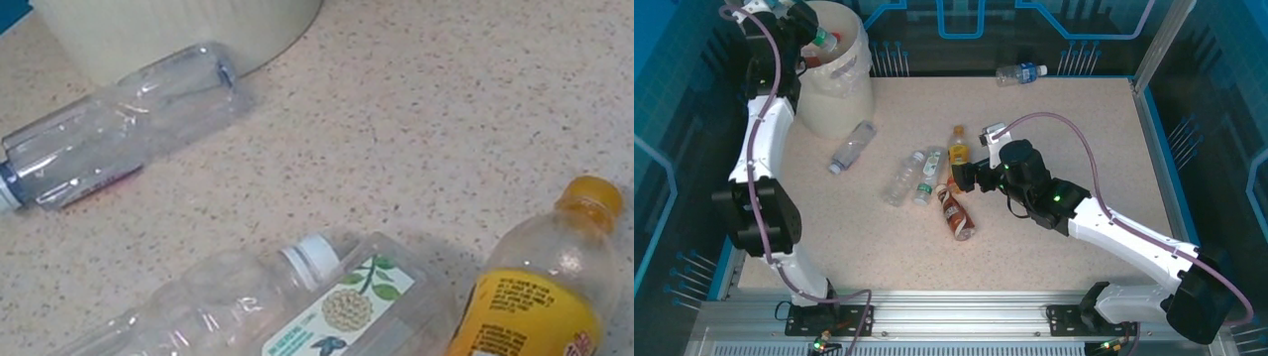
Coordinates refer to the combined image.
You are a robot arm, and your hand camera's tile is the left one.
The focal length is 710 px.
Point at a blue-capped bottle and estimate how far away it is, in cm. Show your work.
Position in the image: (110, 130)
Edges: (89, 95), (128, 175)
Size in the image = √((128 - 89)² + (175 - 95)²) = 89 px
True size ≈ 5.7 cm
Depth = focal length · true size / size in the image = 710 · 5.7 / 89 = 45.5 cm
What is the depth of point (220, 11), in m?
0.48
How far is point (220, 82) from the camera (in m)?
0.48
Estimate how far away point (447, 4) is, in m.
0.55
